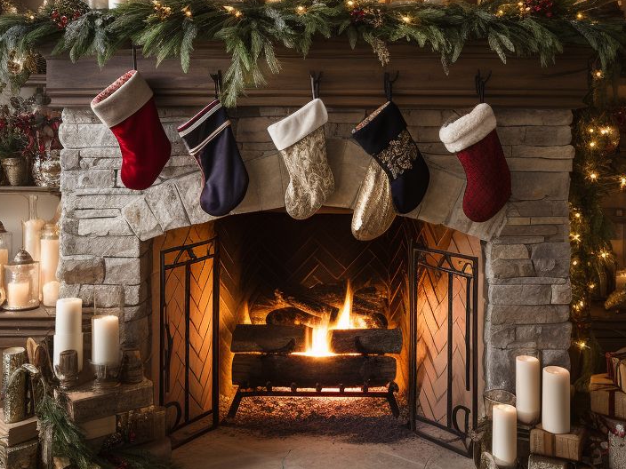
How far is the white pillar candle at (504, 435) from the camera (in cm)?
246.7
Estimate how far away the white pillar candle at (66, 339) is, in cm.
247.9
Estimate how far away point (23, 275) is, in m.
2.963
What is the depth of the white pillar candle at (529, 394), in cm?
252.0
